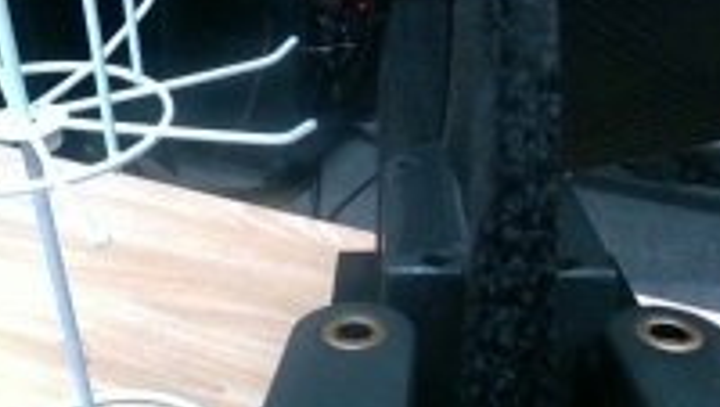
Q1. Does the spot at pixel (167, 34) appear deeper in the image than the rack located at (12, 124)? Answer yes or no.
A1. Yes

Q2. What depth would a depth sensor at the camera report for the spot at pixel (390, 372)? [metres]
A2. 0.068 m

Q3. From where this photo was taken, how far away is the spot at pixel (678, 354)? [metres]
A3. 0.071 m

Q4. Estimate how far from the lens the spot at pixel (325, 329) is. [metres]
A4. 0.075 m

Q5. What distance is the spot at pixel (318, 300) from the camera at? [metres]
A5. 0.524 m

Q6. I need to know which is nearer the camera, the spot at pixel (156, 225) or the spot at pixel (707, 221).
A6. The spot at pixel (156, 225)

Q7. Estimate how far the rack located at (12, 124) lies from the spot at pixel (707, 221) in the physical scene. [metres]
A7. 1.836 m

